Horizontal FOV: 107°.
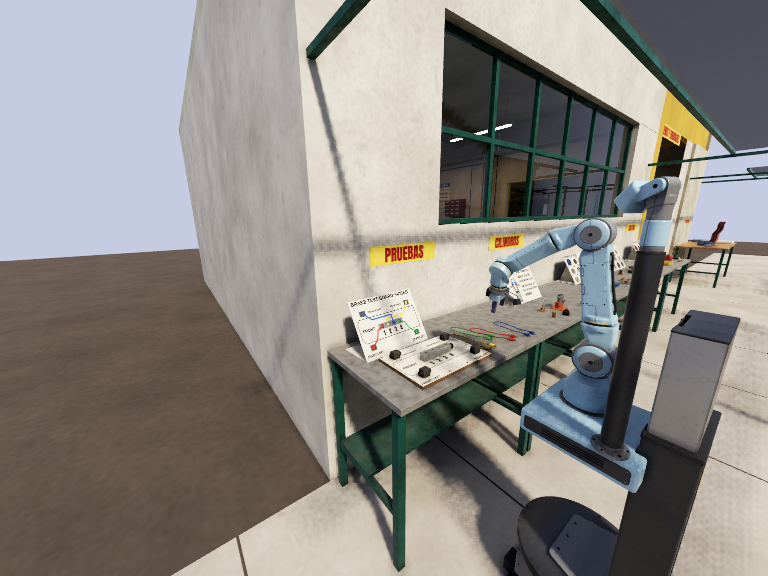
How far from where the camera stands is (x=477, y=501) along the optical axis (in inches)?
61.36

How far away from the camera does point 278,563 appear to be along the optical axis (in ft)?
4.24

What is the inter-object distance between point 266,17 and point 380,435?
2208 millimetres

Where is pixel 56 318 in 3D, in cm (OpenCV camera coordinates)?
(-524.1, 48.8, 459.3)

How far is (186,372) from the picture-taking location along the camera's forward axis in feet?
9.57

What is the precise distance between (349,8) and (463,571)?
220.1 cm

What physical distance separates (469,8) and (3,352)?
5842mm

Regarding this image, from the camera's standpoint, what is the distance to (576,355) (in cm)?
95.7

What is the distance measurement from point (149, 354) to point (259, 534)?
287.0 centimetres

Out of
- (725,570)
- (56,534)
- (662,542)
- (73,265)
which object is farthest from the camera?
(73,265)

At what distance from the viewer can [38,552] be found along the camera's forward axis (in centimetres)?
135.0

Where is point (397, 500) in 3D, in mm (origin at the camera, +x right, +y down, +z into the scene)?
(55, 859, 1160)

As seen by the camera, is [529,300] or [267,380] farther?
[267,380]

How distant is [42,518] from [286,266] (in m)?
1.81

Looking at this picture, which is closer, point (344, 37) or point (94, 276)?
point (344, 37)

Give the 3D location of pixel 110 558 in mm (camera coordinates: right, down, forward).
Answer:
(-1260, 1246, 1322)

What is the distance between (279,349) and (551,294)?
228.1cm

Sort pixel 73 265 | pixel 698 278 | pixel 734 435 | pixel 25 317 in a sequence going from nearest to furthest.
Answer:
pixel 734 435
pixel 25 317
pixel 698 278
pixel 73 265

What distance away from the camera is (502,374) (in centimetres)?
220.0

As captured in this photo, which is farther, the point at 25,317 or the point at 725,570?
the point at 25,317

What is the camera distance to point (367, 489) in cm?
163.6

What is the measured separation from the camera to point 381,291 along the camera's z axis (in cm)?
165.5

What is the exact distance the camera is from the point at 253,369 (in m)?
2.96
